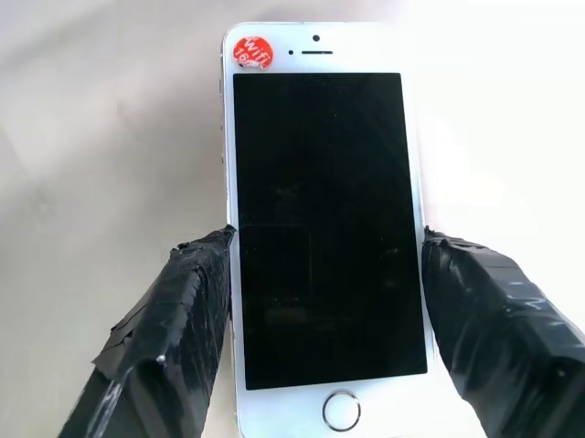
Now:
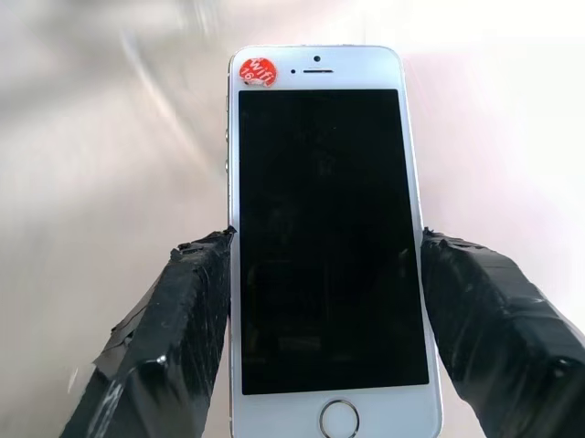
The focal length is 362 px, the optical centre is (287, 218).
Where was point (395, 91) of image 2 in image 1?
moved
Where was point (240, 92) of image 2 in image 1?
moved
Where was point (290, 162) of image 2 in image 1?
moved
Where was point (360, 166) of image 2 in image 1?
moved
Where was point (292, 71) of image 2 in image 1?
moved
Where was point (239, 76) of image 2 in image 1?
moved
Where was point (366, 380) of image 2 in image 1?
moved
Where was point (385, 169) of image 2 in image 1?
moved
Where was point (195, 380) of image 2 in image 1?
on the gripper
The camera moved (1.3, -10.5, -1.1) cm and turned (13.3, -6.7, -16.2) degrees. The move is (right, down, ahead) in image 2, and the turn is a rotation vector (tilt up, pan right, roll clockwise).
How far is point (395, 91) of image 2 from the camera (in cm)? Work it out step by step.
In image 1: it moved, so can't triangulate
Depth by eye ≈ 11.7 cm
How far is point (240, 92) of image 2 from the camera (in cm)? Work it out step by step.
In image 1: it moved, so can't triangulate
Depth by eye ≈ 11.4 cm
